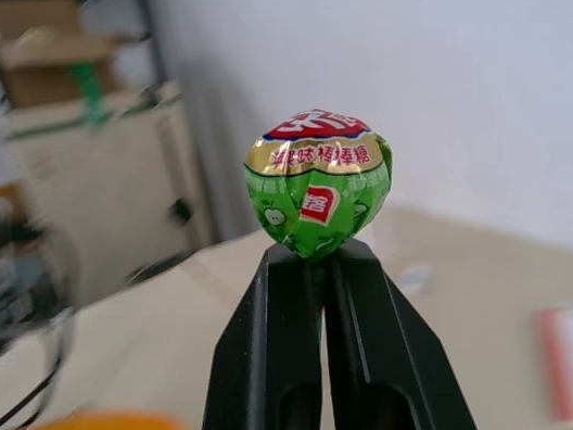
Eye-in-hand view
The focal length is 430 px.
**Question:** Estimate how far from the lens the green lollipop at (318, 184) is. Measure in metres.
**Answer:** The green lollipop at (318, 184) is at a depth of 0.073 metres.

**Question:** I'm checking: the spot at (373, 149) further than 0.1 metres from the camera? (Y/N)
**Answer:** N.

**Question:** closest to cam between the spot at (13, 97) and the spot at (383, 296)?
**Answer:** Checking the spot at (13, 97) against the spot at (383, 296), the one with less depth is the spot at (383, 296).

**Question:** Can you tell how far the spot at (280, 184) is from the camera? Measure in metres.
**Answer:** The camera is separated from the spot at (280, 184) by 0.075 metres.

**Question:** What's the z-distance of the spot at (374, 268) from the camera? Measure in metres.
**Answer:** The camera depth at the spot at (374, 268) is 0.075 metres.

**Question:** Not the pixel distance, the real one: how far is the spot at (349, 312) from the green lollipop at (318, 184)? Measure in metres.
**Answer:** The actual distance between the spot at (349, 312) and the green lollipop at (318, 184) is close to 0.022 metres.

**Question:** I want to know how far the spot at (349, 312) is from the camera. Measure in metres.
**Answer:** In this image, the depth of the spot at (349, 312) is roughly 0.067 metres.

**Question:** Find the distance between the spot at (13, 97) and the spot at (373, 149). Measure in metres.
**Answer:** The distance of the spot at (13, 97) from the spot at (373, 149) is about 1.024 metres.

